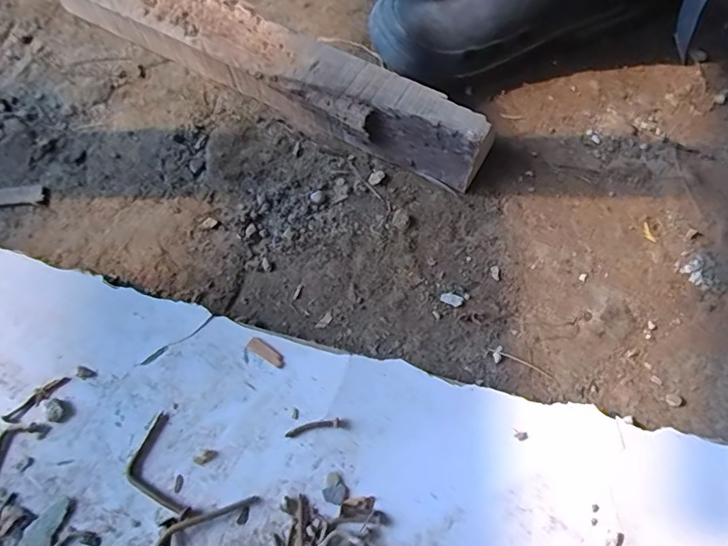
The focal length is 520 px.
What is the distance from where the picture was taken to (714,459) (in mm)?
281

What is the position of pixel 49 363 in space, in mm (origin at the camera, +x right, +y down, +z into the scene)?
(-183, 53, 321)

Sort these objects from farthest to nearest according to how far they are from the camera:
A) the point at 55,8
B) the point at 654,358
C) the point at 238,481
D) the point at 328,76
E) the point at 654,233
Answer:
the point at 55,8 → the point at 328,76 → the point at 654,233 → the point at 654,358 → the point at 238,481

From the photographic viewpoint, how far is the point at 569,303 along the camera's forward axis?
0.341 meters

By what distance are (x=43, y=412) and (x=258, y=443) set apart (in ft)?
0.398

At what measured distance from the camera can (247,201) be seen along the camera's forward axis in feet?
1.311

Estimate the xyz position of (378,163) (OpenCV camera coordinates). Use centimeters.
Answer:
(1.2, -8.6, 40.8)

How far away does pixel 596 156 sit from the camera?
0.394 meters

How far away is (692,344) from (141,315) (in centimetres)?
35.1

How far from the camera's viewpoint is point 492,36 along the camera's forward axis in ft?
1.339

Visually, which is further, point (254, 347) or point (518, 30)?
point (518, 30)

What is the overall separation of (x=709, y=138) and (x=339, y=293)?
0.334 metres

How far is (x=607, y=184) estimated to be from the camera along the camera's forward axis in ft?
1.254

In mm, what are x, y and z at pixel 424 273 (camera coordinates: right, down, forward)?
(43, 0, 365)

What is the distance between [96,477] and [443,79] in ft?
1.186

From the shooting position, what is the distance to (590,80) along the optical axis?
435 millimetres

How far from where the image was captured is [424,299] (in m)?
0.357

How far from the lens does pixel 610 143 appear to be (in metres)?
0.403

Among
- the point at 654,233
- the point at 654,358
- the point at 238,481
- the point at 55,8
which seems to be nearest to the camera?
the point at 238,481

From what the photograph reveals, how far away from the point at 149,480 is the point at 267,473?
63mm

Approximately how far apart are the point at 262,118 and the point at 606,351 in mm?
317

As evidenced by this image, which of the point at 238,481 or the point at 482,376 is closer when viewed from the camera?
the point at 238,481

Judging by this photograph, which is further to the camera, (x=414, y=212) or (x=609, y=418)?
(x=414, y=212)
